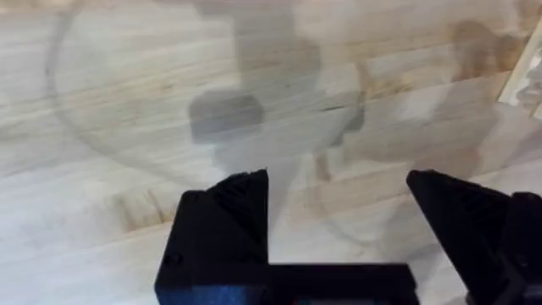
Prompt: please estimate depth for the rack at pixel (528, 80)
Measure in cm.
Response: about 36.7 centimeters

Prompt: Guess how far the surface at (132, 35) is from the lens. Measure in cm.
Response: about 28.1 centimeters

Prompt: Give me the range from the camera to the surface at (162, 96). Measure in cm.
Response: about 30.3 centimeters

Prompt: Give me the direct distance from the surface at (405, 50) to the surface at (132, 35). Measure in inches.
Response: about 11.1 inches

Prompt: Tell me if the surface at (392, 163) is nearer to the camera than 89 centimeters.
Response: yes

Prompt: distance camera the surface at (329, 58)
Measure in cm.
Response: about 32.7 centimeters

